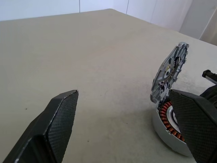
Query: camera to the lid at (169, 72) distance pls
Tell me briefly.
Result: In camera coordinates, the lid at (169, 72) has a depth of 16.3 centimetres.
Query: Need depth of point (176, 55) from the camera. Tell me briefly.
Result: Point (176, 55) appears at a camera distance of 15.1 centimetres.
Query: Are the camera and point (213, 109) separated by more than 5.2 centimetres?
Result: Yep.
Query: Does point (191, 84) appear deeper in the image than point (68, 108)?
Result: Yep.
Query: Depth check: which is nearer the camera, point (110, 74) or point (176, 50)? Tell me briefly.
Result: Of point (110, 74) and point (176, 50), the shallower in depth is point (176, 50).
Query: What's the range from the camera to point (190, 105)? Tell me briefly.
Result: The estimated depth of point (190, 105) from the camera is 7.6 centimetres.
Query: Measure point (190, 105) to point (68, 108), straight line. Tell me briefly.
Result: Point (190, 105) and point (68, 108) are 7.2 centimetres apart.
